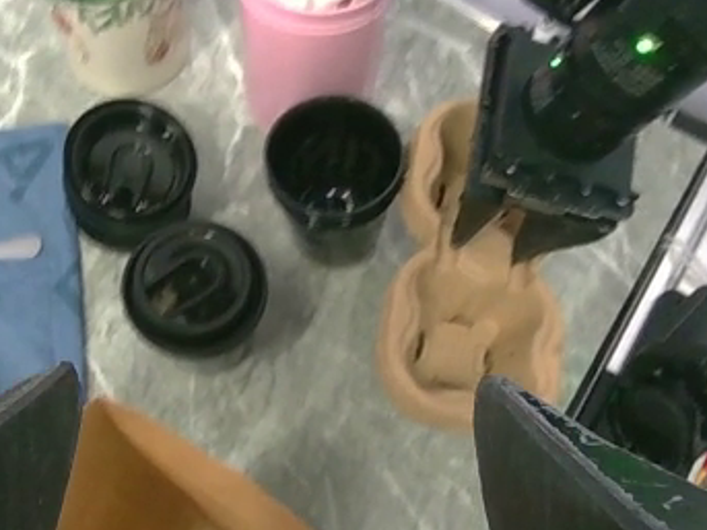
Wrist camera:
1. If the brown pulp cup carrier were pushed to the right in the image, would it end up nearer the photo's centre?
no
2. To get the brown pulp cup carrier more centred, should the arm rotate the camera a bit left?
no
